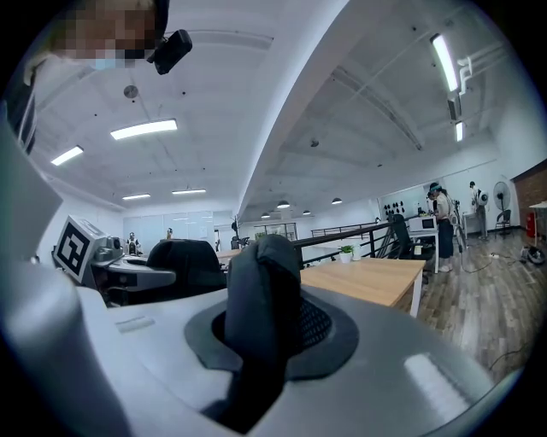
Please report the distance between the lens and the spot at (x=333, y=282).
Approximately 2.5ft.

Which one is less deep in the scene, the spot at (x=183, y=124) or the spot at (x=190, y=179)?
It's the spot at (x=183, y=124).

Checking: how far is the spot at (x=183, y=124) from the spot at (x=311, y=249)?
About 29.8ft apart.

